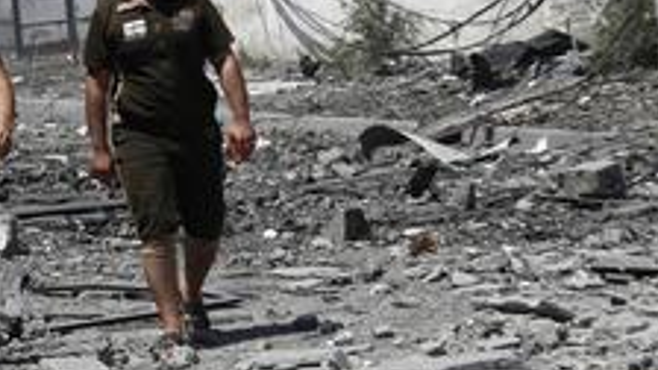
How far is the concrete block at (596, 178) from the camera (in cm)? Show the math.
Opposite edges: (557, 181), (626, 180)
Real size ≈ 38.3 cm
Size in the image = √((626 − 557)² + (181 − 180)²) = 69 px
Focal length ≈ 2440 px
Depth = focal length × real size / size in the image = 2440 × 38.3 / 69 = 1354.4 cm
